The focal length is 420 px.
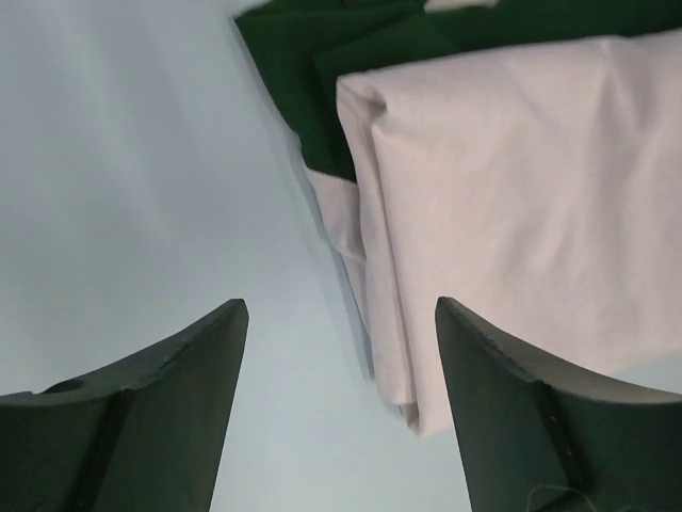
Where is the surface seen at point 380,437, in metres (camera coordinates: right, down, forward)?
(0.021, 0.105, 0.238)

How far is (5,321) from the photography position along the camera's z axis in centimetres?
17.9

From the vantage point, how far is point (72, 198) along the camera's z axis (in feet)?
0.572

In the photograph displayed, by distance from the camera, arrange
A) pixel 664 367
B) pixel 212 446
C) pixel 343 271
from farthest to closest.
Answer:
pixel 664 367, pixel 343 271, pixel 212 446

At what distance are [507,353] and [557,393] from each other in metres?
0.026

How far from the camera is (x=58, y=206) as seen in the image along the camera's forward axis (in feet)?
0.569

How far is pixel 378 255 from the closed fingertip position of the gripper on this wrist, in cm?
5.1

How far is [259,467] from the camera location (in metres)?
0.225

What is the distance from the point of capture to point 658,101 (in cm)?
19.7

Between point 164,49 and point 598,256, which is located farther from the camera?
point 598,256

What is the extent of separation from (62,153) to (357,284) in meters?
0.141

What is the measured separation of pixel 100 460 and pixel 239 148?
146 millimetres

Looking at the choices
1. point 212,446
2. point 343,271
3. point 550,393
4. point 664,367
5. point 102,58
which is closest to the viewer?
point 550,393

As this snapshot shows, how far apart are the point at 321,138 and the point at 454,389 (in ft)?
0.391

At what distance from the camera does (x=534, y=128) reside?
0.619ft

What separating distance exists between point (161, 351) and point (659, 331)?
0.274 meters

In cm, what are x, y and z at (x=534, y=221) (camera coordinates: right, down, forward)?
(9.5, -1.7, 20.7)

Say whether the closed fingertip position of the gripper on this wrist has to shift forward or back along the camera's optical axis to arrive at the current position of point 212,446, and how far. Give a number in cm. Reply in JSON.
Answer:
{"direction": "back", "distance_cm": 3.7}

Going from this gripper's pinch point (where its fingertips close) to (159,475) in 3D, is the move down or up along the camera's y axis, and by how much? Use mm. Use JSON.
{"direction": "down", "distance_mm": 25}

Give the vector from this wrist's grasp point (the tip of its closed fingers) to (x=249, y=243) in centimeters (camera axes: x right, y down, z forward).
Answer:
(-4.2, -2.3, 4.6)

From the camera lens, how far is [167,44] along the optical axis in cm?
17.0

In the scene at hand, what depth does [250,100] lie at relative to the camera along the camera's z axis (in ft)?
0.597

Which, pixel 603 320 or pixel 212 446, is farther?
pixel 603 320

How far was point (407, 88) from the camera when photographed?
0.169 meters

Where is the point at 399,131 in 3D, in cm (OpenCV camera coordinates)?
(2.3, -5.2, 17.4)

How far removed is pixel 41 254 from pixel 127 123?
6.7 cm

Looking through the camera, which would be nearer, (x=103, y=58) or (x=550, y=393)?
(x=550, y=393)
